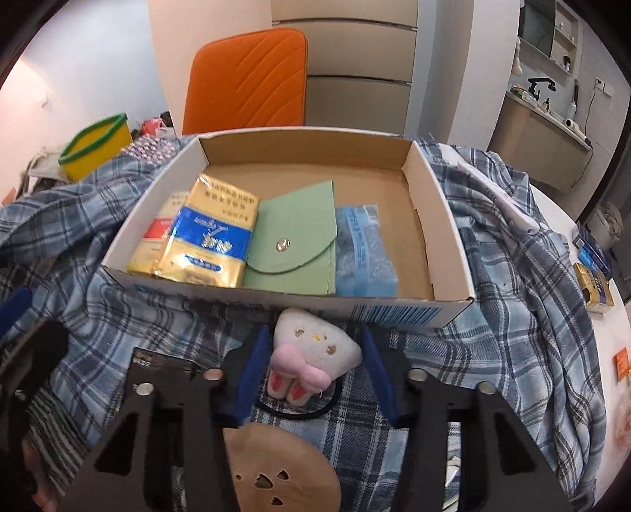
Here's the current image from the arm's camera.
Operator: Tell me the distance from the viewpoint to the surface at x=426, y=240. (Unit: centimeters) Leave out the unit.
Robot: 17.6
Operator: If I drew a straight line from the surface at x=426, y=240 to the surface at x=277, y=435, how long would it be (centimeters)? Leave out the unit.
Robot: 16.8
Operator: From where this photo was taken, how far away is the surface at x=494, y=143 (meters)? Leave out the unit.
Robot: 0.901
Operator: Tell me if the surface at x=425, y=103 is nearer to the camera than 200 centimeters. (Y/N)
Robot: Y
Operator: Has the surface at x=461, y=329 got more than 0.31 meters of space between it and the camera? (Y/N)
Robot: N
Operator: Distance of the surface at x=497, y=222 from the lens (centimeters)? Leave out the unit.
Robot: 17.9
